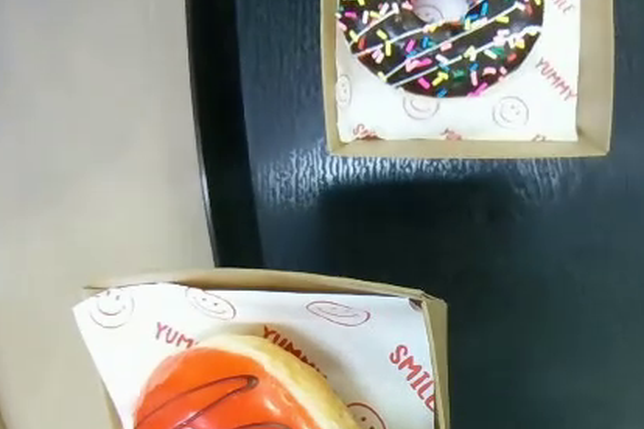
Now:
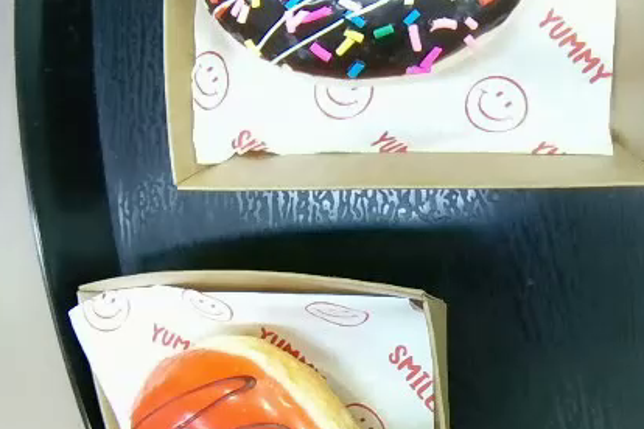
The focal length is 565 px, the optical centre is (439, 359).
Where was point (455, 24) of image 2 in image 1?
[494, 71]
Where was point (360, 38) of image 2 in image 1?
[446, 77]
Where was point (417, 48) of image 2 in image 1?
[474, 83]
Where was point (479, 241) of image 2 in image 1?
[499, 193]
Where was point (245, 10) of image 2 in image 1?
[380, 56]
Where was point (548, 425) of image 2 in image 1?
[543, 310]
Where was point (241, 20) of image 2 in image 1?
[378, 61]
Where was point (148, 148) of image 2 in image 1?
[282, 132]
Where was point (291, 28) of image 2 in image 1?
[408, 69]
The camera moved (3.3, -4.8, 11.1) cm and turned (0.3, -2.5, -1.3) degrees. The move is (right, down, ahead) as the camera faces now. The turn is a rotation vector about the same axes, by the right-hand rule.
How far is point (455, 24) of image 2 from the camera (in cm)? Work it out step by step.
Same point in image 1: (494, 71)
Lens distortion: too large to triangulate
Depth ~ 11.4 cm
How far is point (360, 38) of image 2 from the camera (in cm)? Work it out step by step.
Same point in image 1: (446, 77)
Lens distortion: too large to triangulate
Depth ~ 11.4 cm
